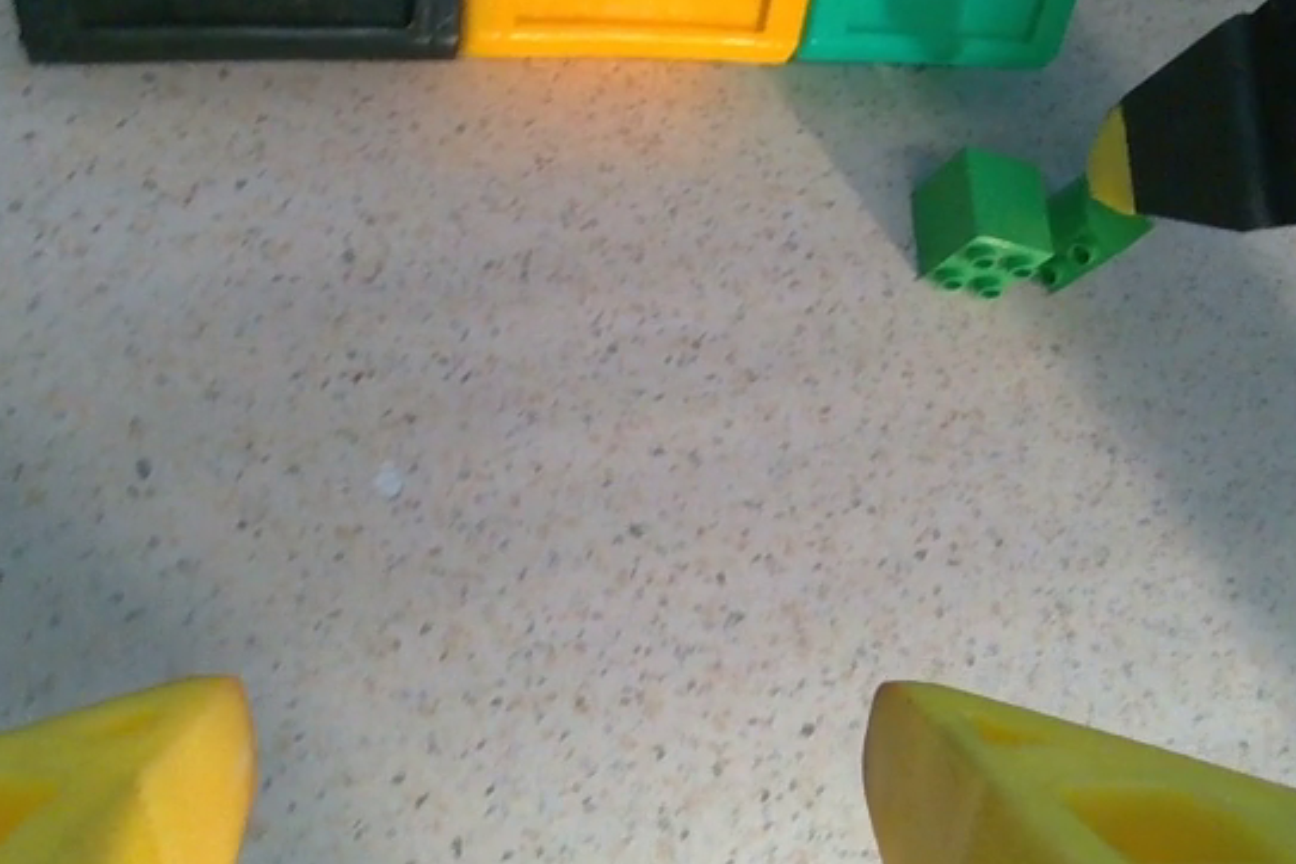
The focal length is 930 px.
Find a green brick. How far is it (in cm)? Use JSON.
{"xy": [982, 211], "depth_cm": 31.6}
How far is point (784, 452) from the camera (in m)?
0.30
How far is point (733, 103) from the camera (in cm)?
34.8
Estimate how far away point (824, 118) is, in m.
0.36
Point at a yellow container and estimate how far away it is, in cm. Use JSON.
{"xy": [726, 8], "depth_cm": 30.8}
